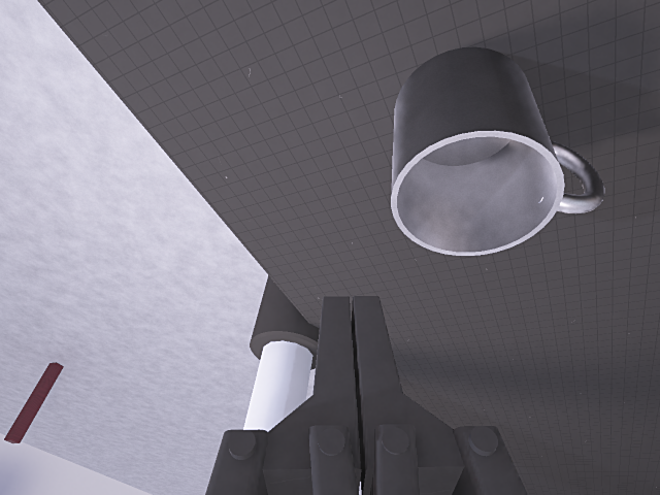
<question>Can you estimate how far point (156, 208) is from the mug near (479, 172)?</question>
<answer>1.269m</answer>
<question>Out of point (322, 281) and the mug near (479, 172), which is closer in?</question>
<answer>The mug near (479, 172)</answer>
<question>Does the gap between the lens and point (475, 202) exceed 0.1m? Reply YES or NO.</question>
<answer>YES</answer>
<question>What's the z-distance of point (469, 233) from the camera?</question>
<answer>0.250m</answer>
<question>How far is point (322, 281) from point (111, 317)?</question>
<answer>1.822m</answer>
<question>What's the camera depth reading for point (111, 317)?</question>
<answer>1.930m</answer>
<question>camera-to-point (156, 208) minus camera-to-point (349, 285)?</question>
<answer>0.955m</answer>
